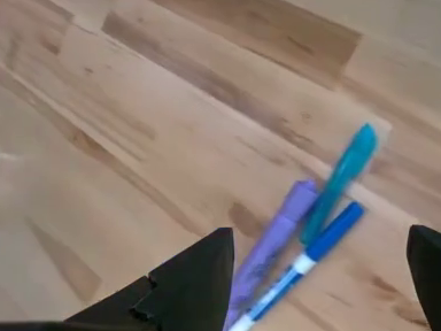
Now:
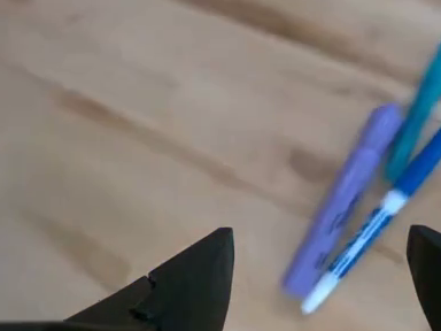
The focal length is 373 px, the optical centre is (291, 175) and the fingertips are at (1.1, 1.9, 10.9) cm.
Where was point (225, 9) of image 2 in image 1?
[198, 82]
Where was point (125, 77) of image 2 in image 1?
[120, 125]
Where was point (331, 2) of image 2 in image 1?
[278, 87]
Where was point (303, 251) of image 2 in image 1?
[229, 291]
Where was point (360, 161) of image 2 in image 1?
[279, 224]
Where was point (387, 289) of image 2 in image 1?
out of view
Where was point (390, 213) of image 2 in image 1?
[299, 272]
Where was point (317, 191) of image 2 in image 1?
[248, 241]
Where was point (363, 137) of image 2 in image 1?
[285, 204]
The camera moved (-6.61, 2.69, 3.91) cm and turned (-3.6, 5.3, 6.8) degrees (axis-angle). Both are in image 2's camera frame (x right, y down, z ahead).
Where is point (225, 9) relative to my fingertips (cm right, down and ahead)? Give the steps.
Same point in image 1: (198, 82)
Lens distortion: small
Without the rotation = (198, 82) rotated by (3.6, -5.3, -6.8) degrees = (146, 68)
Shift in x = 146 - 225 = -79 px
Pixels from centre = 146 - 291 = -145 px
Depth = (focal length * move right - pixels from centre * move ahead) / shift = (373 * (-6.61) - (-145) * 3.91) / (-79) = (-2465.53 - (-566.95)) / (-79) = -1898.58 / (-79) = 24.0 cm
Right of the camera = (x - centre x) * depth / focal length = (225 - 291) * 24.0 / 373 = -4.2 cm
Down from the camera = (y - centre y) * depth / focal length = (9 - 175) * 24.0 / 373 = -10.7 cm
Offset = (right, down, depth) - fingertips = (-4.2, -10.7, 24.0) - (1.1, 1.9, 10.9) = (-5.3, -12.6, 13.1) cm
Would the fingertips close on that exact spot? no
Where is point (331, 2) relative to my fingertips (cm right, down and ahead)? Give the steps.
Same point in image 1: (278, 87)
Lens distortion: small
Without the rotation = (278, 87) rotated by (3.6, -5.3, -6.8) degrees = (231, 65)
Shift in x = 231 - 331 = -100 px
Pixels from centre = 231 - 291 = -60 px
Depth = (focal length * move right - pixels from centre * move ahead) / shift = (373 * (-6.61) - (-60) * 3.91) / (-100) = (-2465.53 - (-234.6)) / (-100) = -2230.93 / (-100) = 22.3 cm
Right of the camera = (x - centre x) * depth / focal length = (331 - 291) * 22.3 / 373 = 2.4 cm
Down from the camera = (y - centre y) * depth / focal length = (2 - 175) * 22.3 / 373 = -10.3 cm
Offset = (right, down, depth) - fingertips = (2.4, -10.3, 22.3) - (1.1, 1.9, 10.9) = (1.3, -12.2, 11.4) cm
Would the fingertips close on that exact spot? no
